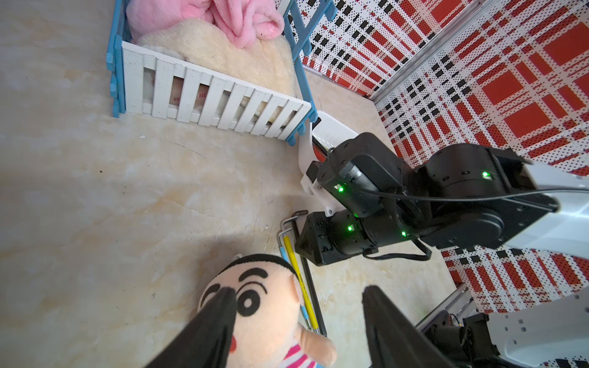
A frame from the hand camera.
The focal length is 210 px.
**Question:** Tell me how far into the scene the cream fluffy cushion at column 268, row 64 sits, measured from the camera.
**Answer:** 0.388 metres

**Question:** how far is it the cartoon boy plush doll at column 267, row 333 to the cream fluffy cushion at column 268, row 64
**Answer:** 0.392 metres

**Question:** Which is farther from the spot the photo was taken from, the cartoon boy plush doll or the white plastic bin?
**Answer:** The white plastic bin

